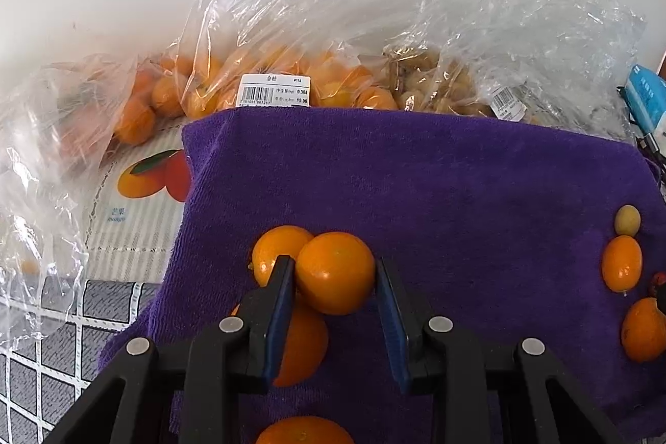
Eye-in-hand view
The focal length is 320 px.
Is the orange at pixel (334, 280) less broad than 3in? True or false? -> true
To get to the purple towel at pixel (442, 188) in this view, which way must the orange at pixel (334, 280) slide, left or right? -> right
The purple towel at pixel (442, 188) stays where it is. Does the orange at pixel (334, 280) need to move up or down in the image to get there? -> up
